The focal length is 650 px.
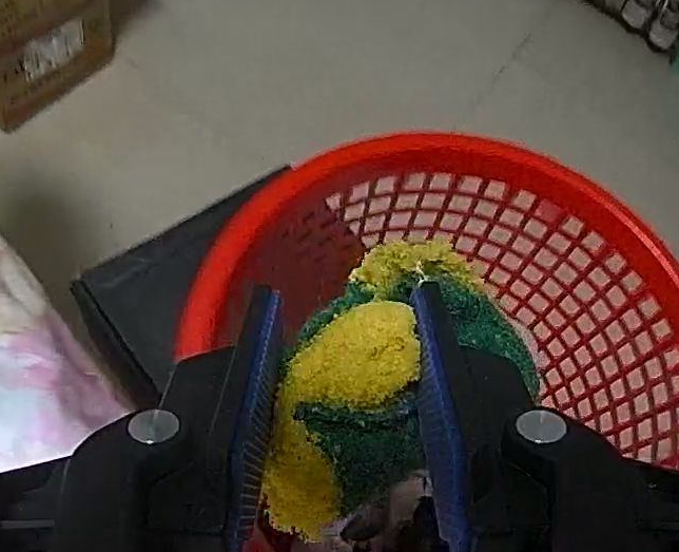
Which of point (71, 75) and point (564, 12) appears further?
point (564, 12)

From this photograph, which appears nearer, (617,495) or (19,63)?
(617,495)

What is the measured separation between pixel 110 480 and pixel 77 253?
924 millimetres

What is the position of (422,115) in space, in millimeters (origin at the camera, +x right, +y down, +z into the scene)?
(156, -298, 1189)

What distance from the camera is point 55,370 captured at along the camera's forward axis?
0.597ft

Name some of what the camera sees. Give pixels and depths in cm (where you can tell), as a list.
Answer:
- cardboard box (22, 16): 85.1 cm
- red mesh basket (560, 228)

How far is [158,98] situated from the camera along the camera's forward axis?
1.09 metres

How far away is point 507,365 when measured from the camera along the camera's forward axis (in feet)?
0.32

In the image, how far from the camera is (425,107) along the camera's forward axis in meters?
1.20

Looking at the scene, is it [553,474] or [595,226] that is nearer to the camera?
[553,474]

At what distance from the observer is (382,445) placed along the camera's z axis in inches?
4.34

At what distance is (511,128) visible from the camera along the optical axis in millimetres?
1216

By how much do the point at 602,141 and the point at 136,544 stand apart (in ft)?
4.42

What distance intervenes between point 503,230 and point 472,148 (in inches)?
2.00

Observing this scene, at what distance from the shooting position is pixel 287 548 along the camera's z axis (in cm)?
28.8

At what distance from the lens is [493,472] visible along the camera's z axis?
7.6cm

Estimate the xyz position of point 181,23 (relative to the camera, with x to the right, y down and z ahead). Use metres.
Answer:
(-0.314, -0.488, 1.186)

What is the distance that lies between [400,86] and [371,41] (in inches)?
5.13
